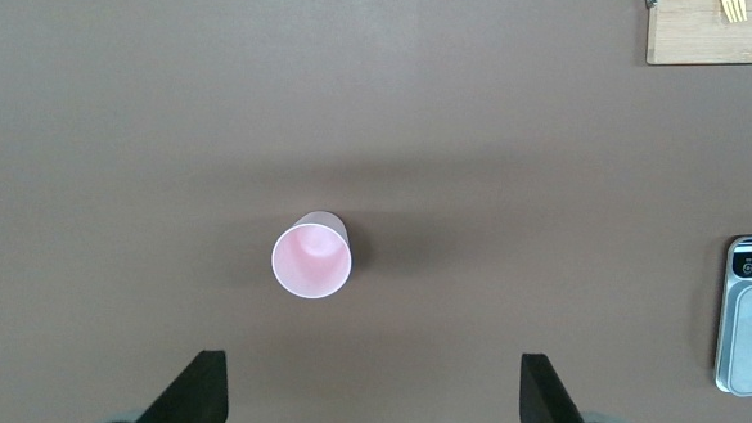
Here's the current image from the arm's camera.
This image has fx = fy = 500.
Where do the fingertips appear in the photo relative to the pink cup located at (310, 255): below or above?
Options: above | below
below
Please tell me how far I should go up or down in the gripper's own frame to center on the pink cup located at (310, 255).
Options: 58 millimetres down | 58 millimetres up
58 millimetres down
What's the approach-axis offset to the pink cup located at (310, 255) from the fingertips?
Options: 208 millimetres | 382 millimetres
382 millimetres
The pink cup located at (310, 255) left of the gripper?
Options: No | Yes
Yes
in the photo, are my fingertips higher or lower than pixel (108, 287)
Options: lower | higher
lower
